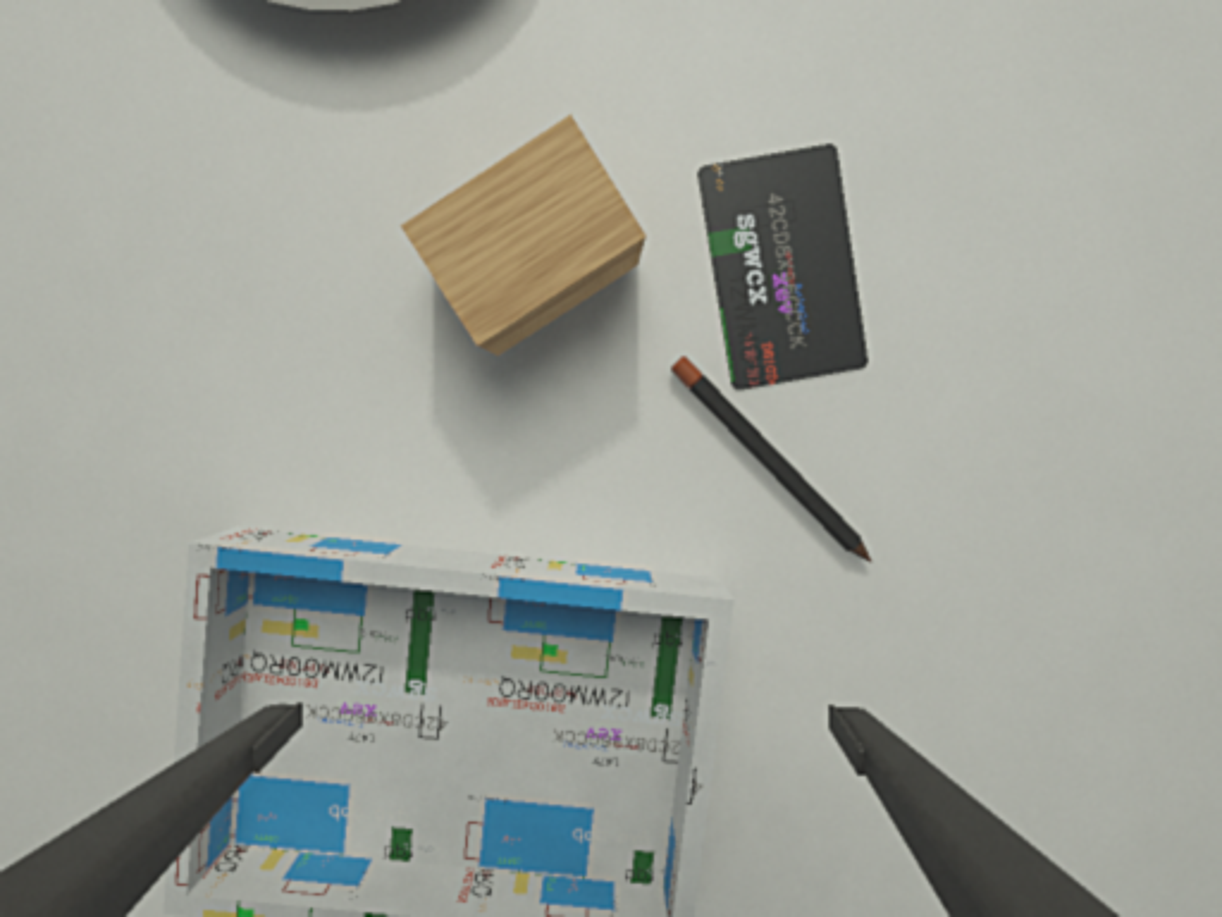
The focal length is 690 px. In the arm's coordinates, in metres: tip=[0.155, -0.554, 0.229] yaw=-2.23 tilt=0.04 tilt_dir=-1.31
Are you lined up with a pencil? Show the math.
Pencil: at (769, 457)
Going straight down, the gripper lands at: (582, 560)
Offset right in the picture ≈ 0.071 m
Offset up in the picture ≈ 0.041 m
Picture right, in the arm's axes = (cos(yaw), sin(yaw)) = (cos(-2.23), sin(-2.23)) = (-0.612, -0.790)
Picture up, in the arm's axes = (-sin(yaw), cos(yaw)) = (0.790, -0.612)
Move = offset right * picture right + offset up * picture up = 0.071 * (-0.612, -0.790) + 0.041 * (0.790, -0.612) = (-0.011, -0.081) m
Goal = tip + move = (0.155, -0.554) + (-0.011, -0.081) = (0.144, -0.635) m
Distance to move = sqrt((-0.011)^2 + (-0.081)^2) = 0.082 m
Lined up (within 0.02 m)? 0.082 >= 0.02, so no
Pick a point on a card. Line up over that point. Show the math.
Card: at (784, 266)
Going straight down, the gripper lands at: (582, 560)
Offset right in the picture ≈ 0.076 m
Offset up in the picture ≈ 0.114 m
Picture right, in the arm's axes = (cos(yaw), sin(yaw)) = (cos(-2.23), sin(-2.23)) = (-0.612, -0.790)
Picture up, in the arm's axes = (-sin(yaw), cos(yaw)) = (0.790, -0.612)
Move = offset right * picture right + offset up * picture up = 0.076 * (-0.612, -0.790) + 0.114 * (0.790, -0.612) = (0.044, -0.130) m
Goal = tip + move = (0.155, -0.554) + (0.044, -0.130) = (0.199, -0.684) m
Distance to move = sqrt(0.044^2 + (-0.130)^2) = 0.137 m
Lined up to begin with (within 0.02 m)? 0.137 >= 0.02, so no
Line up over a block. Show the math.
Block: at (528, 237)
Going straight down, the gripper lands at: (582, 560)
Offset right in the picture ≈ -0.016 m
Offset up in the picture ≈ 0.113 m
Picture right, in the arm's axes = (cos(yaw), sin(yaw)) = (cos(-2.23), sin(-2.23)) = (-0.612, -0.790)
Picture up, in the arm's axes = (-sin(yaw), cos(yaw)) = (0.790, -0.612)
Move = offset right * picture right + offset up * picture up = -0.016 * (-0.612, -0.790) + 0.113 * (0.790, -0.612) = (0.099, -0.057) m
Goal = tip + move = (0.155, -0.554) + (0.099, -0.057) = (0.254, -0.611) m
Distance to move = sqrt(0.099^2 + (-0.057)^2) = 0.114 m
Lined up to begin with (within 0.02 m)? 0.114 >= 0.02, so no
